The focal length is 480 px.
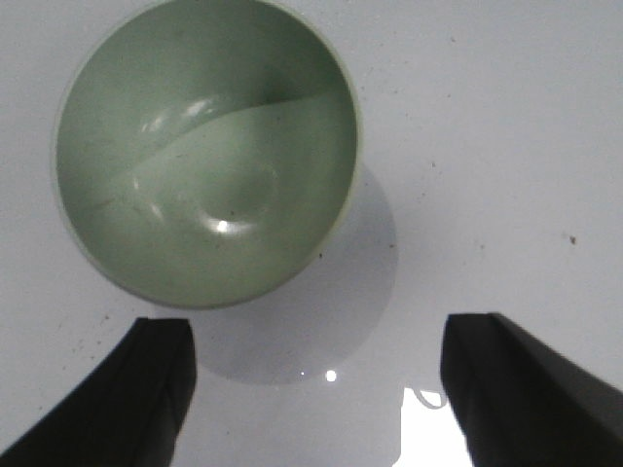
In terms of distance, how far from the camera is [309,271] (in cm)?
25.1

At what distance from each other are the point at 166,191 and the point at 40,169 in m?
0.07

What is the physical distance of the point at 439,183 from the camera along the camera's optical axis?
250mm

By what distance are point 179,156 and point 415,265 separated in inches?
5.54

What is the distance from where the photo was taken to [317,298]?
0.25 meters

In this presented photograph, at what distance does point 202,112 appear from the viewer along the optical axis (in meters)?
0.27

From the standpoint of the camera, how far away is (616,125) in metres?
0.24

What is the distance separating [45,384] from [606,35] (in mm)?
348

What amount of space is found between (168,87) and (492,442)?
0.23m

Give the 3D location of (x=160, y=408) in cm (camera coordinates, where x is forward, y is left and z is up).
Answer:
(8.6, 2.7, -3.3)

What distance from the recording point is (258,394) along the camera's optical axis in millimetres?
246

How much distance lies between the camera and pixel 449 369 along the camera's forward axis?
0.353 feet

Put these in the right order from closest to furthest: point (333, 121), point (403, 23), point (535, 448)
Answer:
point (535, 448) < point (333, 121) < point (403, 23)

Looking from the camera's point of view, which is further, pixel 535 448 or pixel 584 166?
pixel 584 166

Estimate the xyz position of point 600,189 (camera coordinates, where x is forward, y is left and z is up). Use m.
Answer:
(0.242, -0.146, 0.017)

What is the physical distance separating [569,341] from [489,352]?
17.0 cm

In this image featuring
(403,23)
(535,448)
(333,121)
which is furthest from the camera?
(403,23)

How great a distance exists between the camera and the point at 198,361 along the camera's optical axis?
251 millimetres

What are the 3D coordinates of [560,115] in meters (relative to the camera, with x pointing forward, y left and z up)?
(0.248, -0.129, 0.055)

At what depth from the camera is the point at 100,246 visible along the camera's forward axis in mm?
219

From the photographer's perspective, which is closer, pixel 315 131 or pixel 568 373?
pixel 568 373

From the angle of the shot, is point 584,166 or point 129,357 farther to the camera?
point 584,166

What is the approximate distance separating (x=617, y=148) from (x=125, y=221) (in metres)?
0.25
